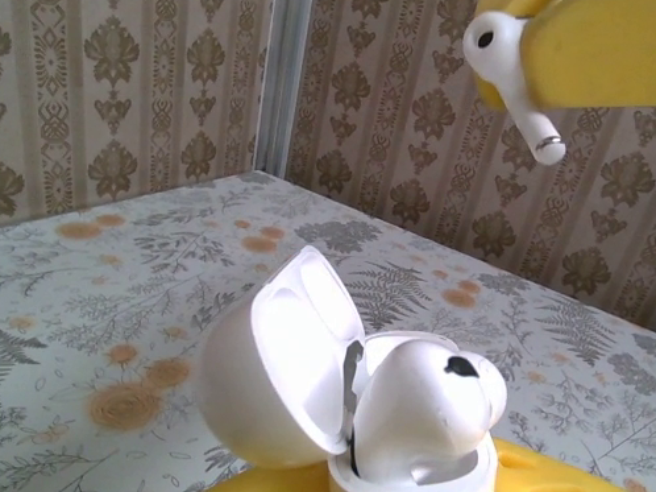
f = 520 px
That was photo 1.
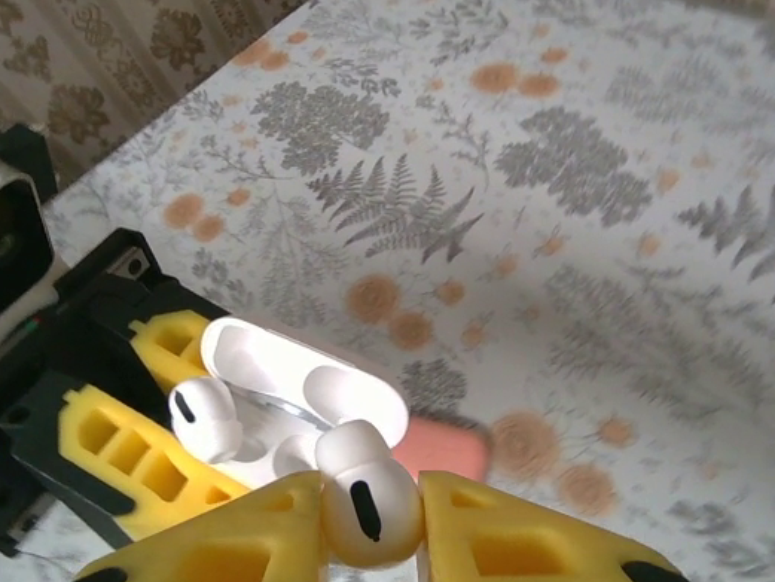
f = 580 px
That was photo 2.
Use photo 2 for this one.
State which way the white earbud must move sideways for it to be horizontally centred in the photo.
right
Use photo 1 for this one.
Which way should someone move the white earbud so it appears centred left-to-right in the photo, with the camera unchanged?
left
